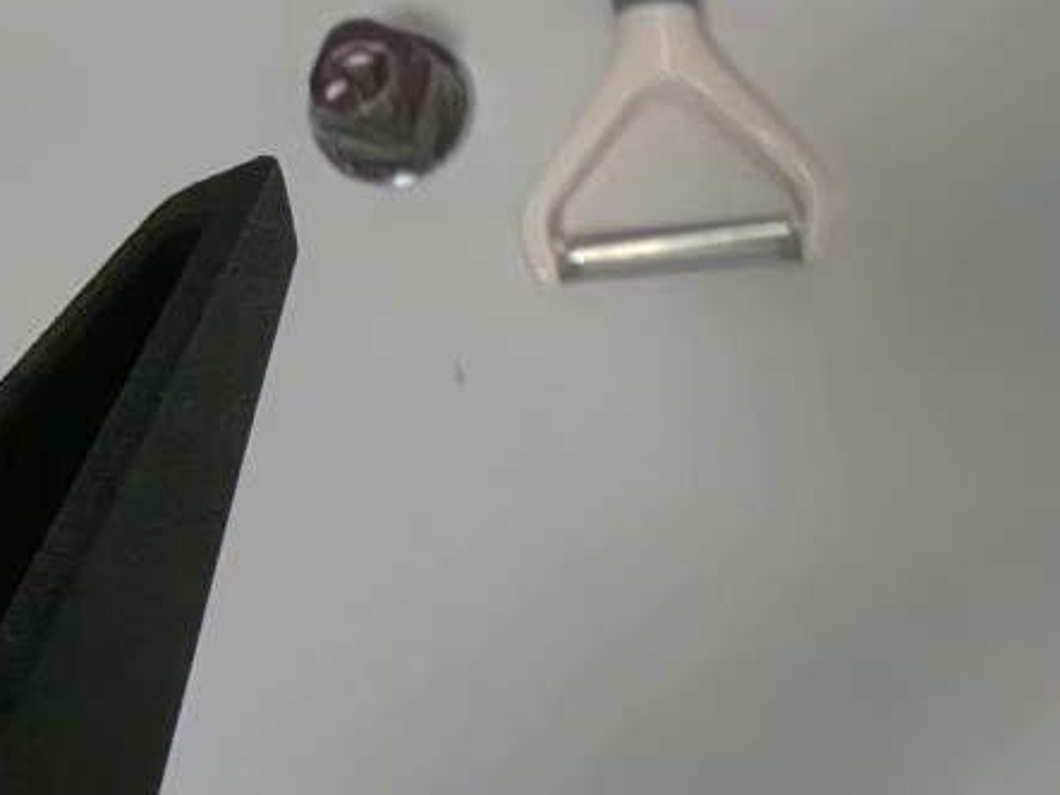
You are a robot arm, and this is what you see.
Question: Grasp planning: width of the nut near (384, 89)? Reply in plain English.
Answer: The physical width of the nut near (384, 89) comes out to 40mm.

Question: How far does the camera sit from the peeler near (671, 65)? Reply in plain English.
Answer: Along the camera's viewing axis, the peeler near (671, 65) is 388mm out.

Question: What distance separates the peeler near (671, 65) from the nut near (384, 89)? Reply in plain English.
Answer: The distance separating the peeler near (671, 65) and the nut near (384, 89) is roughly 71mm.

